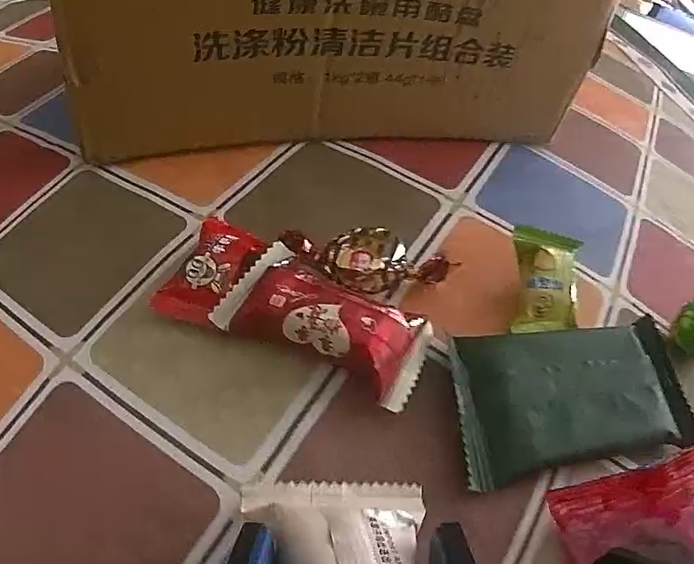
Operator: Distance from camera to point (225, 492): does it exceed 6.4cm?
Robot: yes
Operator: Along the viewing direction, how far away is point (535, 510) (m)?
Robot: 0.14
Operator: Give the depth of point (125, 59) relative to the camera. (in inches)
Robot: 7
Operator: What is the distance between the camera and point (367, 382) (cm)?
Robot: 16
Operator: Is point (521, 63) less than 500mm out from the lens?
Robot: yes
